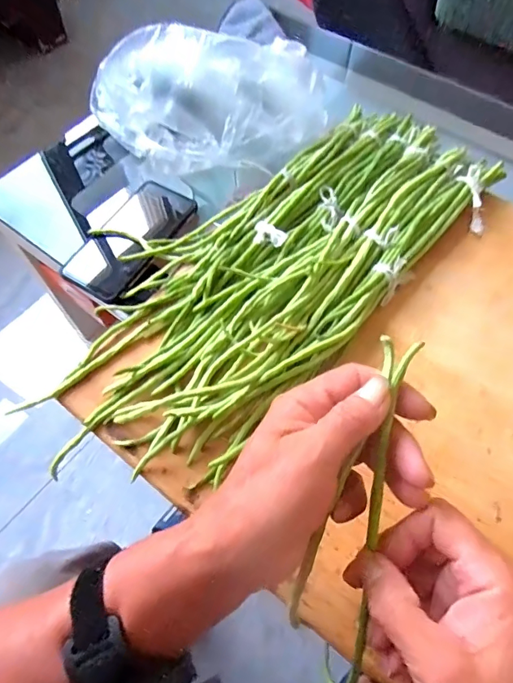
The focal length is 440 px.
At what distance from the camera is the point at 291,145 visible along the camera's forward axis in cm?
58.5

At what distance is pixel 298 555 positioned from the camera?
23.8 centimetres

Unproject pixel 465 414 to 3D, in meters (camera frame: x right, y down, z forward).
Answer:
(0.193, 0.068, 0.407)

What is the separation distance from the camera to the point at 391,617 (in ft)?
0.74

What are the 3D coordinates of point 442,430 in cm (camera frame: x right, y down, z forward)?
(17.0, 8.2, 40.1)

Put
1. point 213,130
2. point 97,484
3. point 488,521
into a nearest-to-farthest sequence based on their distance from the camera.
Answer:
point 488,521 < point 213,130 < point 97,484

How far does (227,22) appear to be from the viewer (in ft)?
2.35

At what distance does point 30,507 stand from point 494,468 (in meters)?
0.77

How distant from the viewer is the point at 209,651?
712 mm

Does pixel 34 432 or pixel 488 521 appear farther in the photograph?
pixel 34 432

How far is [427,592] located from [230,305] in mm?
291

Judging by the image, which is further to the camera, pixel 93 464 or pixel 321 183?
pixel 93 464

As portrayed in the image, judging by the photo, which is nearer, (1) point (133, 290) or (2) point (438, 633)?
(2) point (438, 633)

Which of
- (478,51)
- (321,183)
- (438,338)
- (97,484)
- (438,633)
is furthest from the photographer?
(478,51)

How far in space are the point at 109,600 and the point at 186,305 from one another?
281 mm

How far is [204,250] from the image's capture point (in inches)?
19.01

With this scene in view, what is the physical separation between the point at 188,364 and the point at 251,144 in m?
0.32

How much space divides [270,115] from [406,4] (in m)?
0.86

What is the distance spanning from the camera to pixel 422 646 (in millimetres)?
214

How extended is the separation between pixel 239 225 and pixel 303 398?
273mm

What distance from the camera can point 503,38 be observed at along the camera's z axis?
960 mm

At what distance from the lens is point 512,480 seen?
37.7 cm

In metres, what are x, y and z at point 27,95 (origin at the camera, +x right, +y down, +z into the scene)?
(-0.693, -0.746, 1.334)
